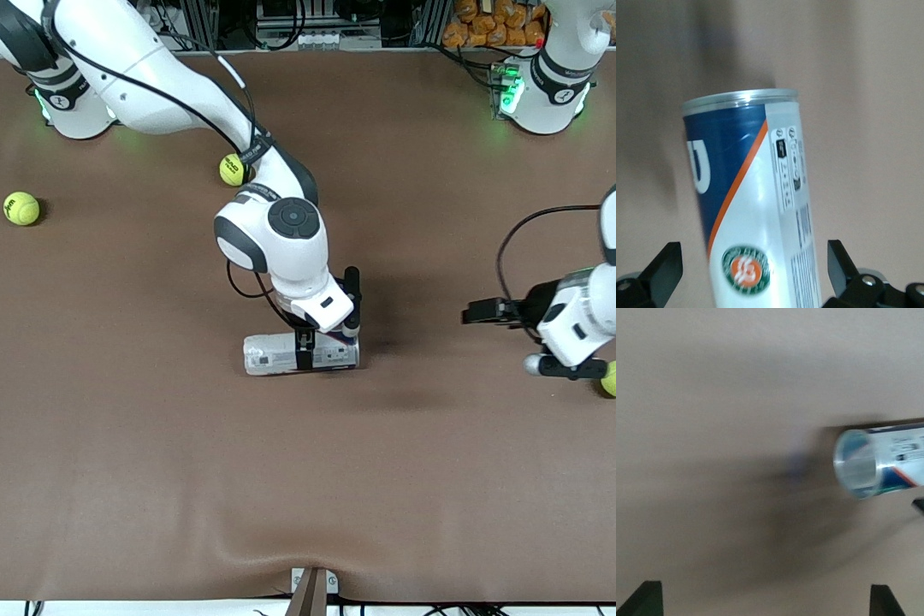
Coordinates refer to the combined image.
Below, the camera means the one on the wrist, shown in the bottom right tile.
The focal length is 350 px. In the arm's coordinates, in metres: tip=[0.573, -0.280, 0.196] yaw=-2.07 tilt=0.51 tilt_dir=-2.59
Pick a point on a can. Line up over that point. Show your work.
Can: pixel (903, 455)
Where the gripper would land: (685, 476)
Error right in the picture ≈ 0.202 m
Error up in the picture ≈ 0.009 m
Picture right, in the arm's axes = (cos(yaw), sin(yaw)) = (cos(-2.07), sin(-2.07)) = (-0.479, -0.878)
Picture up, in the arm's axes = (-sin(yaw), cos(yaw)) = (0.878, -0.479)
Move = error right × picture right + error up × picture up = 0.202 × (-0.479, -0.878) + 0.009 × (0.878, -0.479) = (-0.089, -0.182) m
Target = tip + move = (0.573, -0.280) + (-0.089, -0.182) = (0.484, -0.462) m
Distance to move = √((-0.089)² + (-0.182)²) = 0.203 m
Lined up before moving (within 0.02 m)? 0.203 ≥ 0.02, so no
